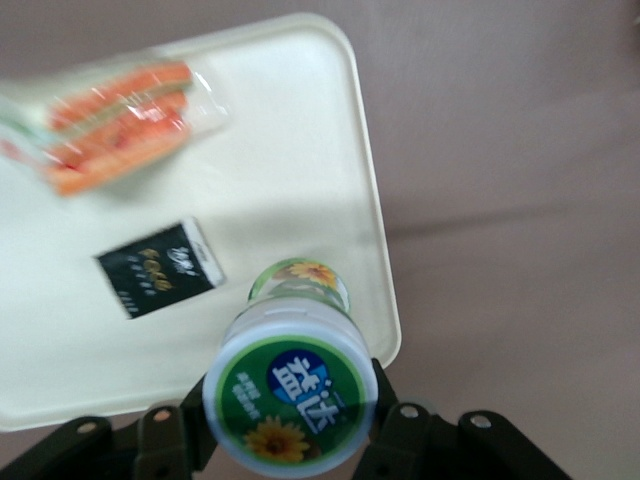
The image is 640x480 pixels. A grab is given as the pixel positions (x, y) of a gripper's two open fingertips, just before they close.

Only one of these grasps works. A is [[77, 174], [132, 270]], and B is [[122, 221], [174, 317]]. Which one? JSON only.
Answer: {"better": "B", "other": "finger_hits_object"}

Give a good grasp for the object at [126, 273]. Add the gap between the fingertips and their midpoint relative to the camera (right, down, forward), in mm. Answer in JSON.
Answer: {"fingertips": [[154, 219], [186, 303]], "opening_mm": 71, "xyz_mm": [-118, 17, 296]}

